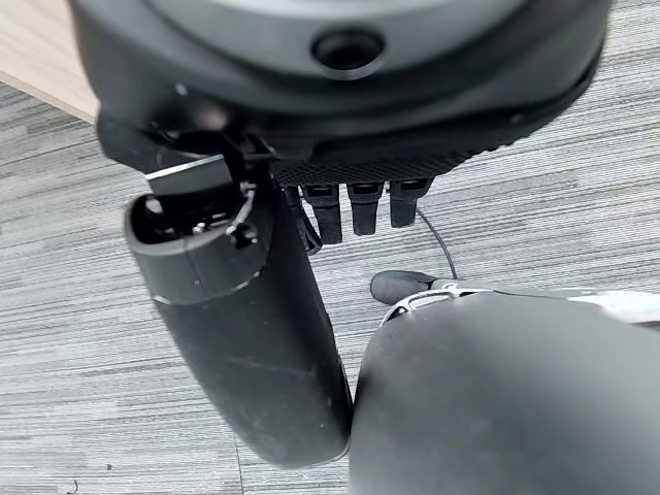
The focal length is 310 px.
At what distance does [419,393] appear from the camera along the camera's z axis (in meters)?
0.084

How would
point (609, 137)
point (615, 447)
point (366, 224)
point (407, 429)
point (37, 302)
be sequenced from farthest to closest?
1. point (37, 302)
2. point (609, 137)
3. point (366, 224)
4. point (407, 429)
5. point (615, 447)

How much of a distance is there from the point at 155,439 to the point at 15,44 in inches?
26.52

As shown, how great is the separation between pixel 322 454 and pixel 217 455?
0.648 metres

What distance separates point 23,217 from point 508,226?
0.969m

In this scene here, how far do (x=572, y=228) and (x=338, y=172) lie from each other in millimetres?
589

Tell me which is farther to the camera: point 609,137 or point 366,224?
point 609,137

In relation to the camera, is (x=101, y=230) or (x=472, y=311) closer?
(x=472, y=311)

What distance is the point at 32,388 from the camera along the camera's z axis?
2.243ft

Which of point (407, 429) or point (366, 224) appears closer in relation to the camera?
point (407, 429)

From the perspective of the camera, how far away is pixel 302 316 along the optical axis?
0.073 meters

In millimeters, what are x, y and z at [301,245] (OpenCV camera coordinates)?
(-6, -3, 75)

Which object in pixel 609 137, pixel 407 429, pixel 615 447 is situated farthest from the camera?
pixel 609 137

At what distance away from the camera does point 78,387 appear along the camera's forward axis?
0.660 m

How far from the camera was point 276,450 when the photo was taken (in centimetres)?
8.5

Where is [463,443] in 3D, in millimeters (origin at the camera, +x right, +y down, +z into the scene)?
(28, 38, 64)

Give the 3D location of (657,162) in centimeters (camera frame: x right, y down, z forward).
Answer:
(52.0, -14.9, 48.7)

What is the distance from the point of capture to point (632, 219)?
1.620 ft

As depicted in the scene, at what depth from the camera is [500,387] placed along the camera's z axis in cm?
7.3

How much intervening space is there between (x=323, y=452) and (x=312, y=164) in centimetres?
8.0

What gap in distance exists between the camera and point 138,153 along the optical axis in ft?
0.194

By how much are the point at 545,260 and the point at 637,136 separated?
24.0 cm

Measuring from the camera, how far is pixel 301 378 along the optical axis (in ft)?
0.255
